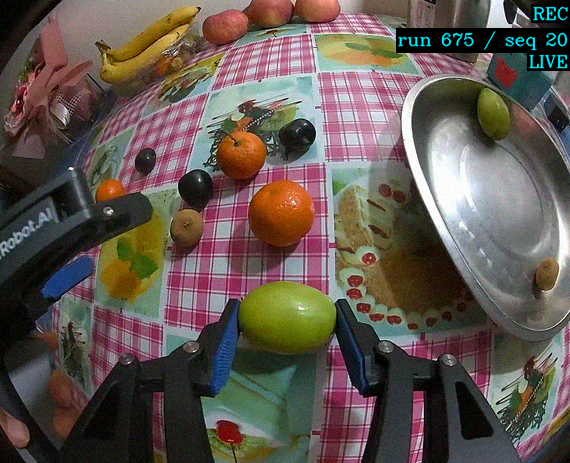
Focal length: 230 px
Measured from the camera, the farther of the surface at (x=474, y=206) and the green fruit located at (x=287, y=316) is the surface at (x=474, y=206).
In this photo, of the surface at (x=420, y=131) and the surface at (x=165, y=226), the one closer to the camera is the surface at (x=420, y=131).
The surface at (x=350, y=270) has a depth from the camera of 5.2 inches.
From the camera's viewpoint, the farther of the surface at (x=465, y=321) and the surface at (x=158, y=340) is the surface at (x=158, y=340).
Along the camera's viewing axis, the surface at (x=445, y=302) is 4.4 inches out.
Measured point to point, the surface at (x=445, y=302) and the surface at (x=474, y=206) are 3.0 inches apart.
